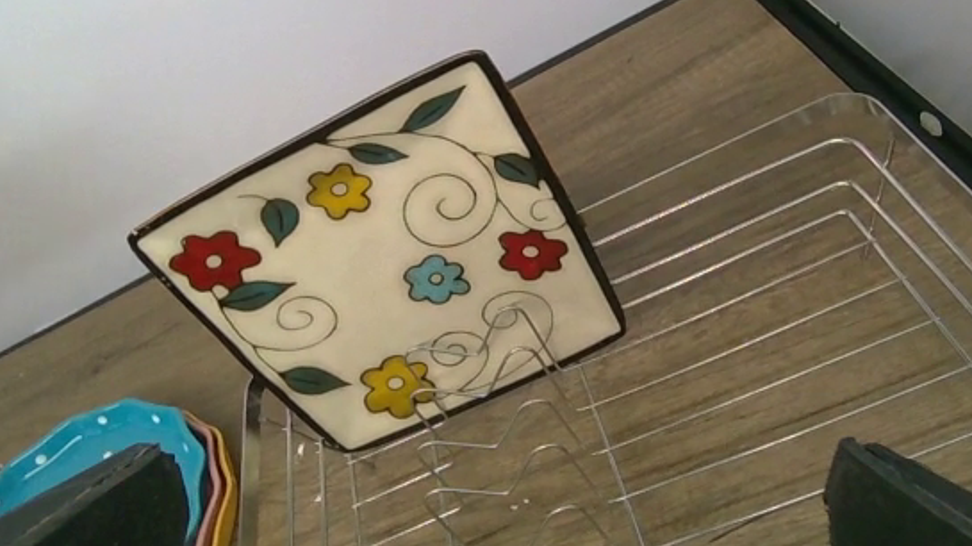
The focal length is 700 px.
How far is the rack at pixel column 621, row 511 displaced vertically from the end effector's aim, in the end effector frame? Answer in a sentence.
To bring the jaws onto the rack vertically in the wrist view, the gripper should travel 25 centimetres down.
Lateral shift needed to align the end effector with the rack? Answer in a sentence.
Relative to the jaws, the side-to-side position of the rack is 7 centimetres to the right.
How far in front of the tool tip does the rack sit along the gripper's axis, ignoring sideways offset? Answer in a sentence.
The remaining forward travel before the fingers are even with the rack is 23 centimetres.
